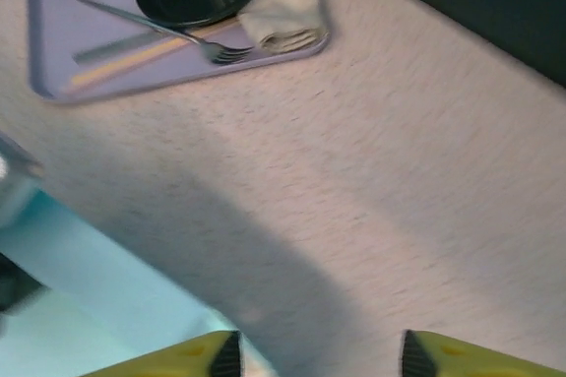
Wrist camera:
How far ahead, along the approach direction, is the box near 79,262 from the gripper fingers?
108 mm
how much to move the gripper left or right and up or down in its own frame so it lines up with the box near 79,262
134 mm left, 50 mm down
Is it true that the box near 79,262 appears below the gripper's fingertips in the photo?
no
